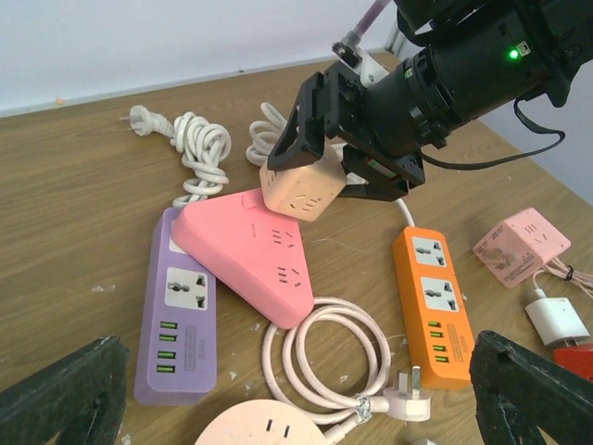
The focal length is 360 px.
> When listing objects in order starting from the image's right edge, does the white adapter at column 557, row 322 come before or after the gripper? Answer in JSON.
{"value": "before"}
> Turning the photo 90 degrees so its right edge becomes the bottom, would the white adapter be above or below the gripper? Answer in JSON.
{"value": "below"}
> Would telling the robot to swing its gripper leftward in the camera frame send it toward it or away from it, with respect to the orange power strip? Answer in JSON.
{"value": "away from it"}
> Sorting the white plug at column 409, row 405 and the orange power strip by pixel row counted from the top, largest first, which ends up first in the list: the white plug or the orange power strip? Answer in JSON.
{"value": "the white plug"}
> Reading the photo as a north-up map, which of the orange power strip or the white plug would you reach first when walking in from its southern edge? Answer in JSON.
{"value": "the white plug"}
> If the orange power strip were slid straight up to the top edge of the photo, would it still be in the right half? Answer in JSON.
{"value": "yes"}
